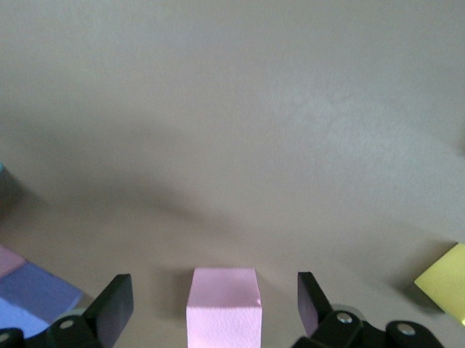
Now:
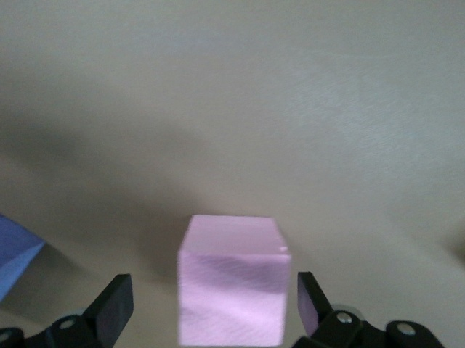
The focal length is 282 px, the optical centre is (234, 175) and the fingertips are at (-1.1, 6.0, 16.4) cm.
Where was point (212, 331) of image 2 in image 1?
out of view
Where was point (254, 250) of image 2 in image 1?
[239, 304]
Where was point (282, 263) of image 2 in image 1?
[259, 314]
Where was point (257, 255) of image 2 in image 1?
[242, 308]
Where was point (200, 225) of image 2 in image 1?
[200, 279]
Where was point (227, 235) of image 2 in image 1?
[220, 289]
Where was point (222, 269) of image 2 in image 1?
[217, 322]
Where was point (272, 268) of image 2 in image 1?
[252, 318]
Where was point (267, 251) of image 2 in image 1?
[249, 305]
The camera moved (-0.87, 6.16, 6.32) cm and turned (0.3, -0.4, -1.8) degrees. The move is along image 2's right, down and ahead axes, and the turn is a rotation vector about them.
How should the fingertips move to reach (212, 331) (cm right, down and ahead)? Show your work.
In image 1: out of view, so can't triangulate
Estimated depth ≈ 15.8 cm
Right of the camera ≈ -1.2 cm
Down from the camera ≈ 8.9 cm
From the fingertips = (right, down, depth) − fingertips = (-1.2, 8.9, 15.8) − (-1.1, 6.0, 16.4) = (-0.1, 2.9, -0.6) cm
Is that point where the fingertips would close? no
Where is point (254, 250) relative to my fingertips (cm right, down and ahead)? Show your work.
In image 1: (239, 304)
Lens distortion: small
With the camera's turn undone = (239, 304) rotated by (-0.3, 0.4, 1.8) degrees = (237, 306)
Shift in y = 306 − 250 = 56 px
Pixels from centre = 306 − 175 = 131 px
Depth = (focal length × move down − pixels from centre × move ahead) / shift = (282 × 6.16 − 131 × 6.32) / 56 = (1737.12 − 827.92) / 56 = 909.2 / 56 = 16.2 cm
Right of the camera = (x − centre x) × depth / focal length = (254 − 234) × 16.2 / 282 = 1.1 cm
Down from the camera = (y − centre y) × depth / focal length = (250 − 175) × 16.2 / 282 = 4.3 cm
From the fingertips = (right, down, depth) − fingertips = (1.1, 4.3, 16.2) − (-1.1, 6.0, 16.4) = (2.2, -1.7, -0.2) cm
Is that point where the fingertips would close? maybe
